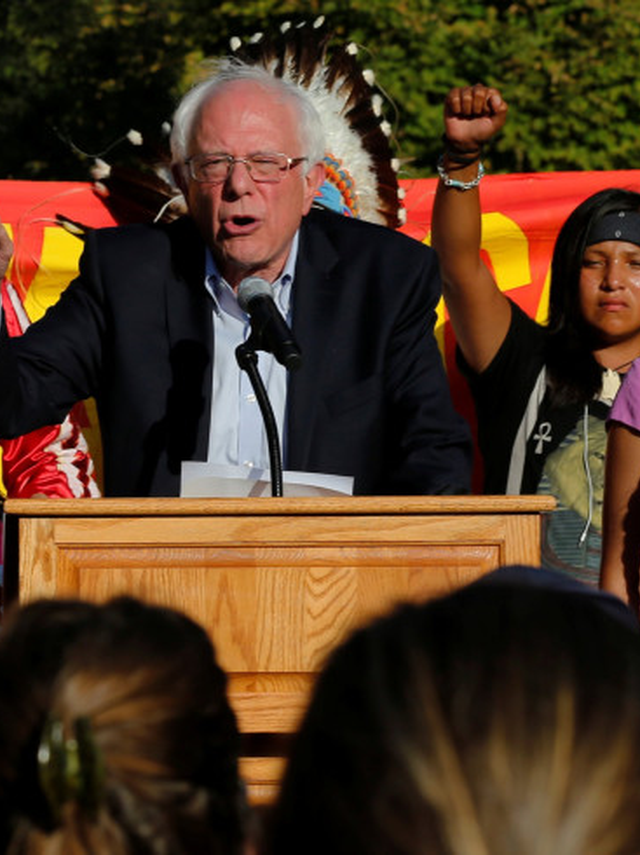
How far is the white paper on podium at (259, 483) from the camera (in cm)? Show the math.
Opposite edges: (180, 479), (352, 479)
Actual size parallel to the image plane ≈ 32.6 cm
Size in pixels = 352 − 180 = 172 px
Focal length ≈ 3670 px
Distance = focal length × actual size / size in pixels = 3670 × 32.6 / 172 = 695.6 cm
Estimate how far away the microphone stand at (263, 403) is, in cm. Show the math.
Opposite edges: (242, 344), (282, 496)
Actual size parallel to the image plane ≈ 29.6 cm
Size in pixels = √((282 − 242)² + (496 − 344)²) = 157 px
Distance = focal length × actual size / size in pixels = 3670 × 29.6 / 157 = 691.9 cm
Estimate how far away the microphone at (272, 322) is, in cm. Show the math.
Opposite edges: (250, 276), (288, 368)
Actual size parallel to the image plane ≈ 18.9 cm
Size in pixels = √((288 − 250)² + (368 − 276)²) = 100 px
Distance = focal length × actual size / size in pixels = 3670 × 18.9 / 100 = 693.6 cm
